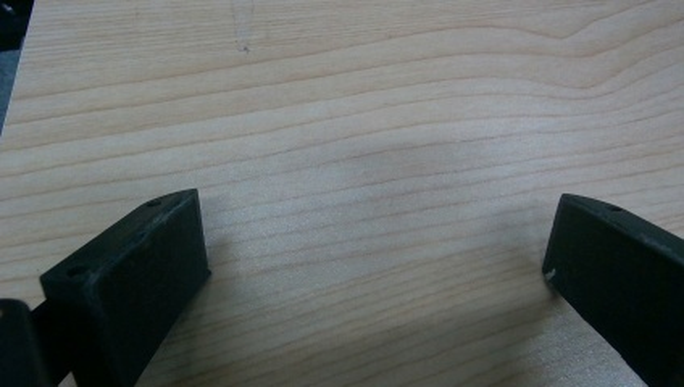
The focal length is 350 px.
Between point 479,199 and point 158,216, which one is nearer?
point 158,216

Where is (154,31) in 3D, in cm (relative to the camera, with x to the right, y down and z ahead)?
(-7.5, -6.5, 13.8)

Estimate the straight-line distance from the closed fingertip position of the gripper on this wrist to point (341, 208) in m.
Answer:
0.012

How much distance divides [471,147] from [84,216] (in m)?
0.124

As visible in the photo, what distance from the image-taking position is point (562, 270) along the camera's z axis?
0.083 m

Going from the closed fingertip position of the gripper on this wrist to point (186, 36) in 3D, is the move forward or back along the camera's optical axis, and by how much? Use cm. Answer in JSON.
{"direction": "forward", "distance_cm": 2.4}

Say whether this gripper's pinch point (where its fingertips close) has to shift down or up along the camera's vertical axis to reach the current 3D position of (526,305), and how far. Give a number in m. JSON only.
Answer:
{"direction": "down", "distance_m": 0.023}

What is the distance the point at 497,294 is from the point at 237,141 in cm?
9.3

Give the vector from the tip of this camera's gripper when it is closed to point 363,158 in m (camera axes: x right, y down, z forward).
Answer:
(-0.003, -0.019, 0.001)

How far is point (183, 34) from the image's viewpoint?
5.41 inches

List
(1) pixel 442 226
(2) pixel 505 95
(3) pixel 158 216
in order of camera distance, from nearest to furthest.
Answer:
(3) pixel 158 216, (1) pixel 442 226, (2) pixel 505 95

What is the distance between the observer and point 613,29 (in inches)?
5.46

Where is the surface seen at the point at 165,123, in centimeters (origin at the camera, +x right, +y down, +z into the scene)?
(-6.1, -2.4, 12.0)

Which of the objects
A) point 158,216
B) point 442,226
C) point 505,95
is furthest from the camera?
point 505,95

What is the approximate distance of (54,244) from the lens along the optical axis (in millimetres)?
102

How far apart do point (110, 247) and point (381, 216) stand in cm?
6.9

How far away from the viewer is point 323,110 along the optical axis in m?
0.122

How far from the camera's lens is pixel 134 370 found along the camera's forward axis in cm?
6.3

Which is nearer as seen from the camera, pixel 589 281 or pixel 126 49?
pixel 589 281

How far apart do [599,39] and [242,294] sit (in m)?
0.161

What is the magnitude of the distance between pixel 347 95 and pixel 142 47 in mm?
83

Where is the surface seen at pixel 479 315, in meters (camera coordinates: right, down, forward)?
(0.037, 0.033, 0.095)

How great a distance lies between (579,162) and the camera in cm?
11.4

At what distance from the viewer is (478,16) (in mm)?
142

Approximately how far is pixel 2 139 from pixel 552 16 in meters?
0.209

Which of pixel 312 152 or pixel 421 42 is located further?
pixel 421 42

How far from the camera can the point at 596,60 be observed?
0.132 m
